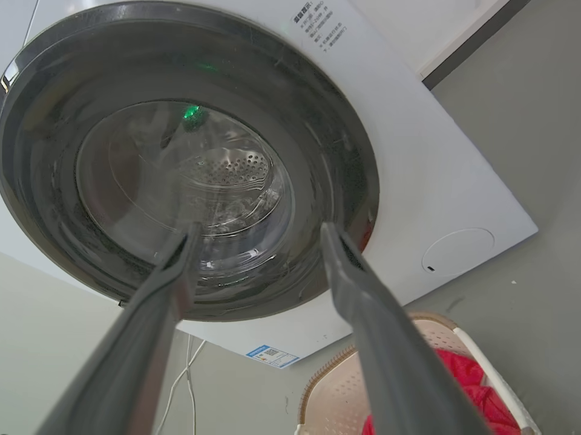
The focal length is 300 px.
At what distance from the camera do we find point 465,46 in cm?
87.3

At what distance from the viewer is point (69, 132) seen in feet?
1.060

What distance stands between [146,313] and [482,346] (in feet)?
1.882

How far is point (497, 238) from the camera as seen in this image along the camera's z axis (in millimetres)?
511

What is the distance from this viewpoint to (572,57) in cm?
62.3

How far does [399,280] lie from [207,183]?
377 mm

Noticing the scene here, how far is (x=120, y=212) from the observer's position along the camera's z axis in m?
0.444

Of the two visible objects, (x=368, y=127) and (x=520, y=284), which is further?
(x=520, y=284)

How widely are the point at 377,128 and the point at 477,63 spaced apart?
687 millimetres

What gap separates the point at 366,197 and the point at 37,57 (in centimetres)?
38.7

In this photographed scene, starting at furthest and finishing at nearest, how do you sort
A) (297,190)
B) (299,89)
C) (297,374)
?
(297,374) > (297,190) > (299,89)

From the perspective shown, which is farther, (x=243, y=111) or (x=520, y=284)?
(x=520, y=284)

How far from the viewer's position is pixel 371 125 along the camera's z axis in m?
0.365

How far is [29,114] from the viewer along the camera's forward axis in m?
0.295

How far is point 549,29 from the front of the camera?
69.8 cm

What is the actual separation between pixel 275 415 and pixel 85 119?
773 mm

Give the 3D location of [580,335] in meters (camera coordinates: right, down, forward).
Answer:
(0.386, 0.157, 0.421)

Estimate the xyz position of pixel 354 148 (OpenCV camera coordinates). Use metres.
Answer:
(0.069, -0.077, 0.338)

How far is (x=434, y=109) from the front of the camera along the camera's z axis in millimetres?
362

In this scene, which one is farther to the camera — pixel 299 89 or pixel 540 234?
pixel 540 234

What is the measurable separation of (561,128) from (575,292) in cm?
30.8

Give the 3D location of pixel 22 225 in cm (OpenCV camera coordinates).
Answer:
(-38.4, 1.2, 38.4)

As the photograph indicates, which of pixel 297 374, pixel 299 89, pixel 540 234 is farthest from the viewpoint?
pixel 297 374
